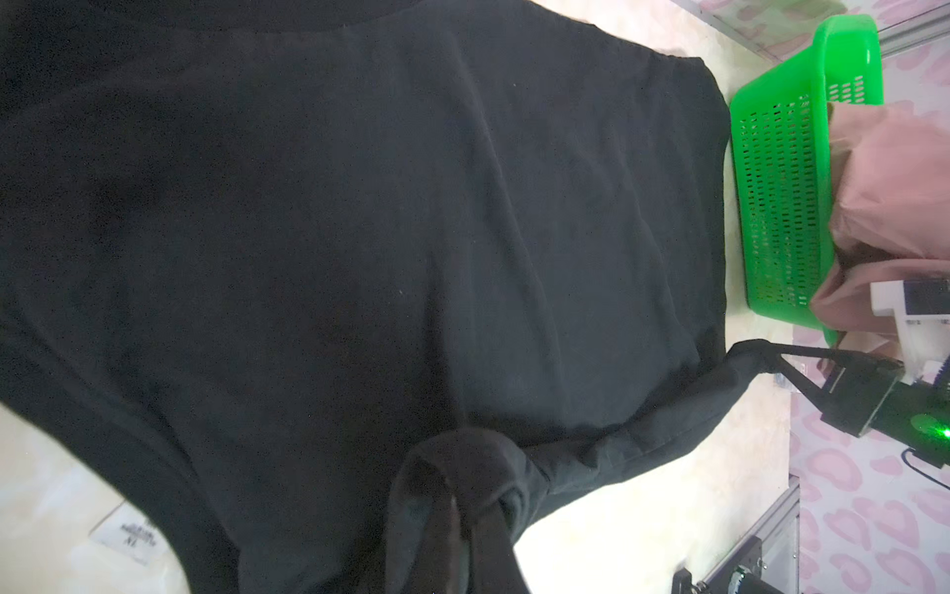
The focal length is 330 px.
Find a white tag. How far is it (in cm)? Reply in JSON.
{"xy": [126, 530], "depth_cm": 16.0}
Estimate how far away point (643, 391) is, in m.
0.372
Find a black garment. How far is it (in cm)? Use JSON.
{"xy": [364, 227], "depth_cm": 20.7}
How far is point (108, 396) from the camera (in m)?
0.153
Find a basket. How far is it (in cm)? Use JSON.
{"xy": [780, 106], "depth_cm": 39.0}
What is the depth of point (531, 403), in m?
0.284
